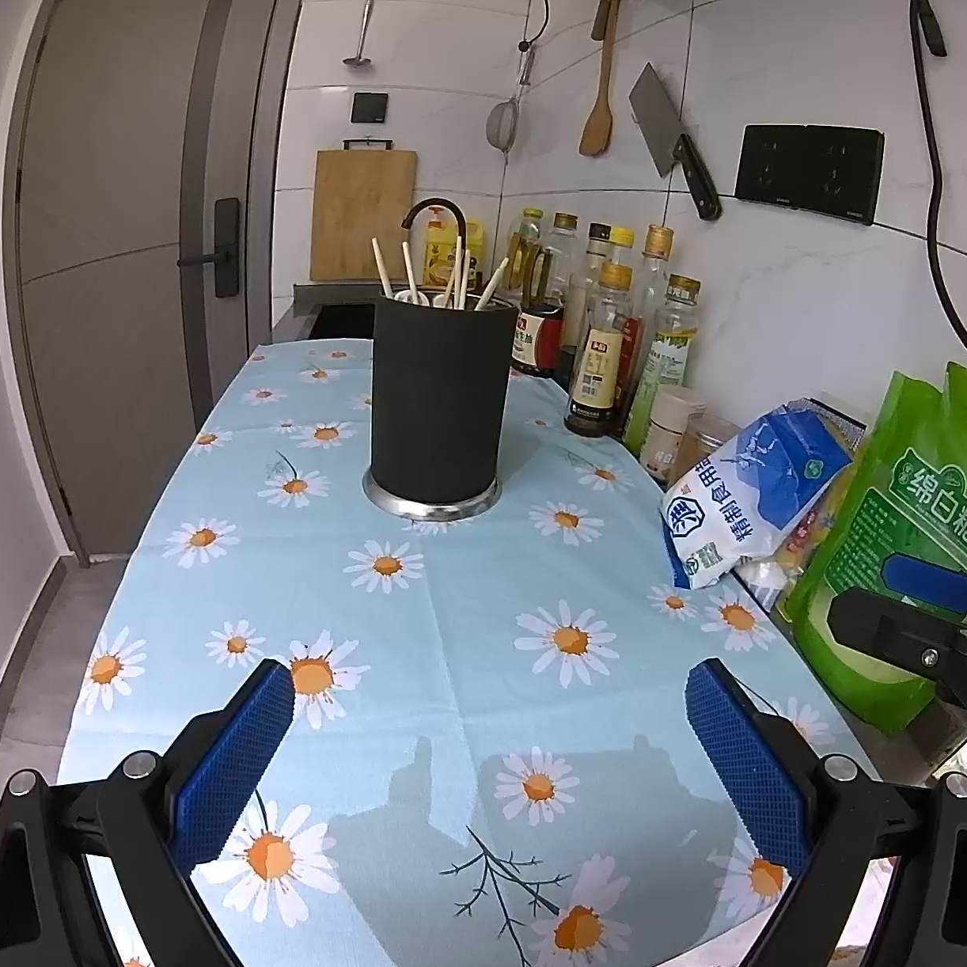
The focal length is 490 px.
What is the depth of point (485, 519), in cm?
39.3
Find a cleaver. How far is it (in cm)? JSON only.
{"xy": [673, 142], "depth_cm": 42.2}
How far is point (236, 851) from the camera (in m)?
0.159
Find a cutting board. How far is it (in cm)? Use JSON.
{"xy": [362, 213], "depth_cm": 103.0}
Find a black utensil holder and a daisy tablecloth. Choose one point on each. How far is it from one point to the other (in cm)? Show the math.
Black utensil holder: at (435, 403), depth: about 33.9 cm
Daisy tablecloth: at (459, 633), depth: about 29.2 cm
Difference across the image: about 15.3 cm
Depth difference = 33.9 - 29.2 = 4.7 cm
Straight-line distance = sqrt(difference across the image^2 + depth difference^2) = sqrt(15.3^2 + 4.7^2) = 16.0 cm
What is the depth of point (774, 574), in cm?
33.6
